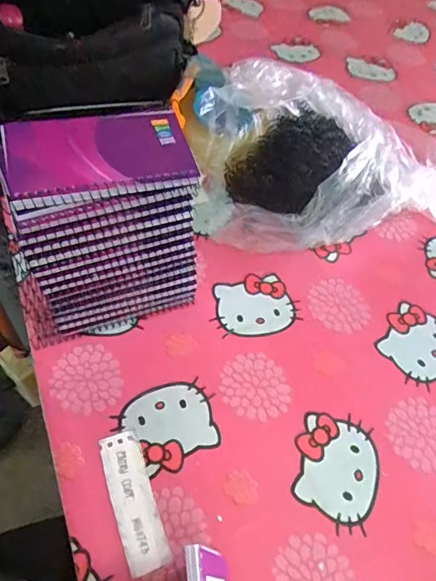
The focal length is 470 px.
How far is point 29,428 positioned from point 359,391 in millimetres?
1039

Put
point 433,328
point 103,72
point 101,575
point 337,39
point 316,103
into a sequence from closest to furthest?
point 101,575 < point 433,328 < point 103,72 < point 316,103 < point 337,39

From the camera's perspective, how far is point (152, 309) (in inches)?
17.79

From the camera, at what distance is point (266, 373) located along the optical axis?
0.432 meters

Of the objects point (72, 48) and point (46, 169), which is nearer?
point (46, 169)

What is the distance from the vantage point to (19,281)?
358mm

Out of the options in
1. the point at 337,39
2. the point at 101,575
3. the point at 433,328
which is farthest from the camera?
the point at 337,39

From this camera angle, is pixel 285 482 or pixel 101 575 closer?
pixel 101 575

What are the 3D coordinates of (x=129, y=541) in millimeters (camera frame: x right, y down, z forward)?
(-66, 188, 342)

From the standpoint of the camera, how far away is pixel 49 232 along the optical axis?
1.093ft

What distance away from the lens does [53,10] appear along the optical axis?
0.516 m

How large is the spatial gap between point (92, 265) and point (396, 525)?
1.036 ft

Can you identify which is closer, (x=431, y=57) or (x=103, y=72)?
(x=103, y=72)

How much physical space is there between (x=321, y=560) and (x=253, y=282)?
26.3 cm

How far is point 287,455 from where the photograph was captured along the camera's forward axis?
389mm

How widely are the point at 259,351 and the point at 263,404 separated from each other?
54 mm

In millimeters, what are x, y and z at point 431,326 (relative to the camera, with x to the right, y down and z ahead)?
(218, 37, 477)

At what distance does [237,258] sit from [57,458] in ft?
0.868

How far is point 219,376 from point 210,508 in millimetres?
113

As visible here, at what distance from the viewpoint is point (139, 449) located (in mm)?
382

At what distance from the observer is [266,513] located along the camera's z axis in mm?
359

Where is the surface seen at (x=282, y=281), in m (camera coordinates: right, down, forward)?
(0.068, -0.009, 0.500)

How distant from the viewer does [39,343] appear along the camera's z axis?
42.4 centimetres
